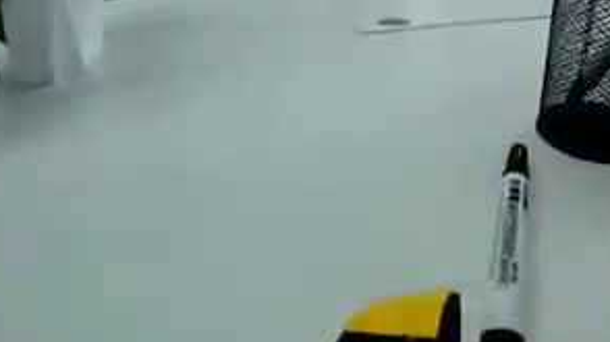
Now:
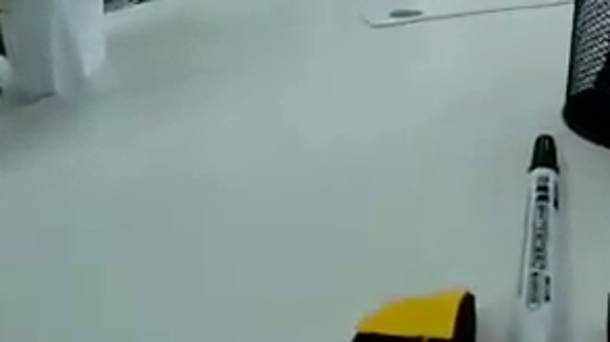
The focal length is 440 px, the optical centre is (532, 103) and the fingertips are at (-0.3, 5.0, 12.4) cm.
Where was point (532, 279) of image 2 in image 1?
[502, 265]
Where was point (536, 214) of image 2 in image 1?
[507, 212]
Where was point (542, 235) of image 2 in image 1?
[512, 229]
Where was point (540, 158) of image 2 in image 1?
[513, 164]
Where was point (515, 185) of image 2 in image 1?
[490, 186]
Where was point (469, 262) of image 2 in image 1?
[449, 253]
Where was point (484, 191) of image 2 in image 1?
[461, 192]
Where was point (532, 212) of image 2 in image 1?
[503, 210]
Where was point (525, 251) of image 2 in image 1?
[497, 243]
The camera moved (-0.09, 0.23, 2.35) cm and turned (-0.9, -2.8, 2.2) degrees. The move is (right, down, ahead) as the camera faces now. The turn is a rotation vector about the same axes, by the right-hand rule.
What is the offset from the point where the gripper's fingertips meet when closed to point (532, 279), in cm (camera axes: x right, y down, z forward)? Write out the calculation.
Match in image 1: (502, 265)
Lens distortion: small
Corrected for the turn = (502, 265) rotated by (0.9, 2.8, -2.2) degrees = (530, 258)
Disparity in y = 258 - 279 = -21 px
Pixels from centre = 258 - 103 = 155 px
Depth = (focal length * move down - pixels from centre * move ahead) / disparity = (440 * 0.23 - 155 * 2.35) / (-21) = (101.2 - 364.25) / (-21) = -263.05 / (-21) = 12.5 cm
Right of the camera: about 0.0 cm
Down from the camera: about 5.3 cm
Offset = (right, down, depth) - fingertips = (0.0, 5.3, 12.5) - (-0.3, 5.0, 12.4) = (0.3, 0.3, 0.1) cm
Between the fingers? yes
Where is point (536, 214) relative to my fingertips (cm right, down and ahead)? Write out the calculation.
Match in image 1: (507, 212)
Lens distortion: small
Corrected for the turn = (507, 212) rotated by (0.9, 2.8, -2.2) degrees = (533, 205)
Disparity in y = 205 - 214 = -9 px, too small to triangulate
Estimated depth: about 15.1 cm
Right of the camera = (x - centre x) * depth / focal length = (536 - 532) * 15.1 / 440 = 0.1 cm
Down from the camera = (y - centre y) * depth / focal length = (214 - 103) * 15.1 / 440 = 3.8 cm
Offset = (right, down, depth) - fingertips = (0.1, 3.8, 15.1) - (-0.3, 5.0, 12.4) = (0.4, -1.2, 2.7) cm
Between the fingers? no
